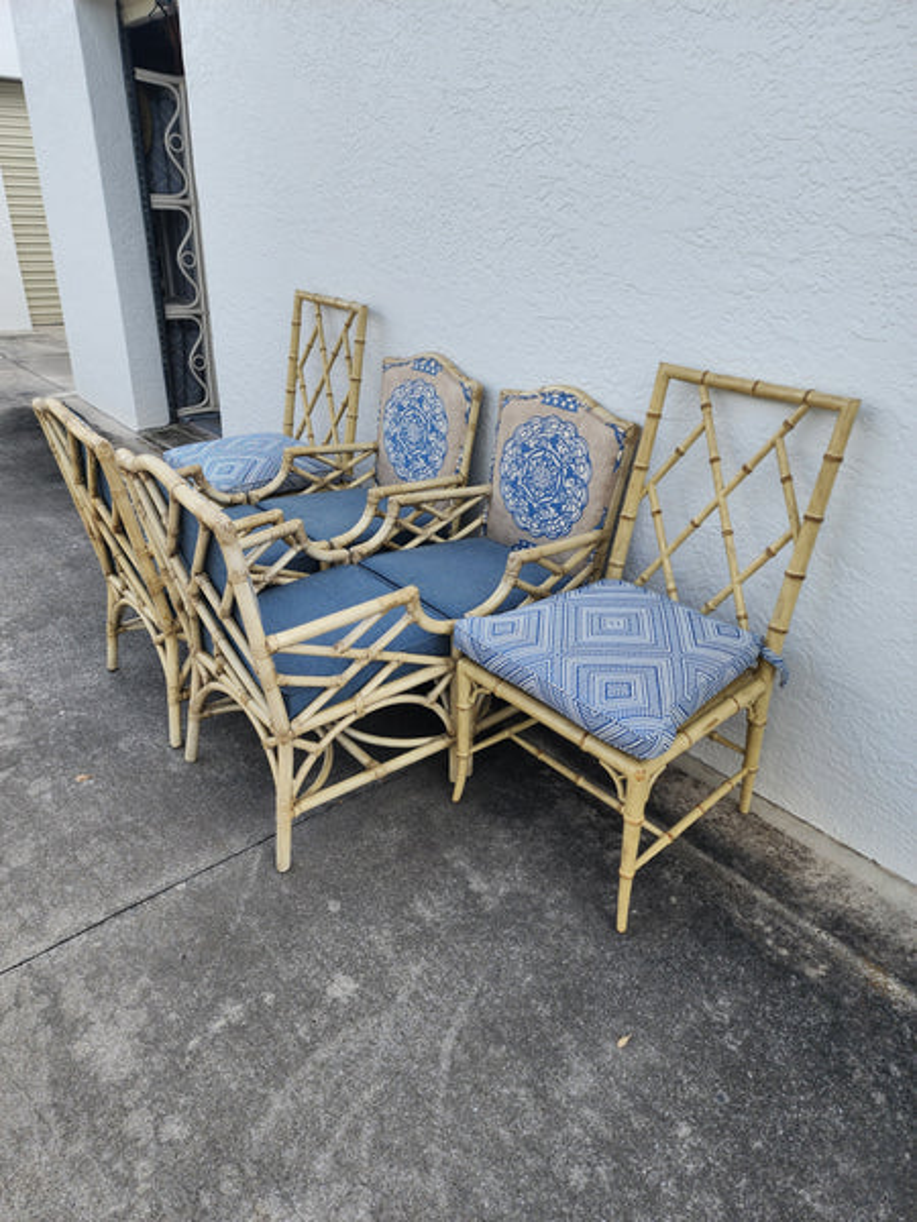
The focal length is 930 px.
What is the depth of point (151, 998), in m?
1.591
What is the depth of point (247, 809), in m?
1.995
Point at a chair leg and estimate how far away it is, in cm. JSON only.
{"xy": [630, 842], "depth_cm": 164.5}
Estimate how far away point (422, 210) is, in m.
2.433
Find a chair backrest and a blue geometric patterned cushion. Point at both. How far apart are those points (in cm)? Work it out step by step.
Chair backrest: pixel (732, 491), depth: about 192.4 cm
Blue geometric patterned cushion: pixel (614, 658), depth: about 173.2 cm
Gap in the image plane: about 43.5 cm
Depth gap = 192.4 - 173.2 = 19.2 cm
Distance = sqrt(gap in the image plane^2 + depth gap^2) = sqrt(43.5^2 + 19.2^2) = 47.5 cm
